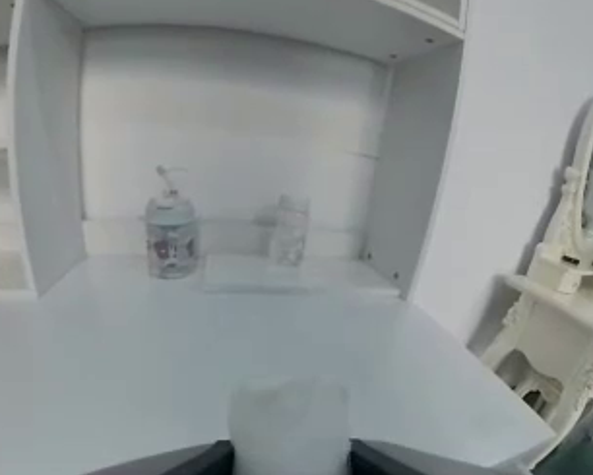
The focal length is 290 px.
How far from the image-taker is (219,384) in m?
0.279

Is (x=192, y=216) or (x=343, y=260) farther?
(x=343, y=260)

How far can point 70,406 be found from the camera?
209mm

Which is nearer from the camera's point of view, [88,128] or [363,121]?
[88,128]

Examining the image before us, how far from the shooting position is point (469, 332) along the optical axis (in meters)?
1.014

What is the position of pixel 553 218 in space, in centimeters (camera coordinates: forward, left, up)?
(91.4, -95.1, 12.0)

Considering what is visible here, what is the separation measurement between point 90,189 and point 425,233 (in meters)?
0.703

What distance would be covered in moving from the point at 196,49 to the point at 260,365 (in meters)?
0.625

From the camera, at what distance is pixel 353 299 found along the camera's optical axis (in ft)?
1.769

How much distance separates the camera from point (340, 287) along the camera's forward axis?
558 millimetres

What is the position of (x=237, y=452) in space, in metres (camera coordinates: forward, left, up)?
(0.071, 0.018, -0.064)

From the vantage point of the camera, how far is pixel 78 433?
0.182m

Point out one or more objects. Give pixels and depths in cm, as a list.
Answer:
- small frosted white cylinder (287,468): 6.5 cm

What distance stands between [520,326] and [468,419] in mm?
859

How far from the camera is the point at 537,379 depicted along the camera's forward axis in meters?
0.815

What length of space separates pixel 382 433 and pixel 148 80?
72.9cm

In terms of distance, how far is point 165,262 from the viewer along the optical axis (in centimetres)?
50.5

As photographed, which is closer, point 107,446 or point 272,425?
point 272,425
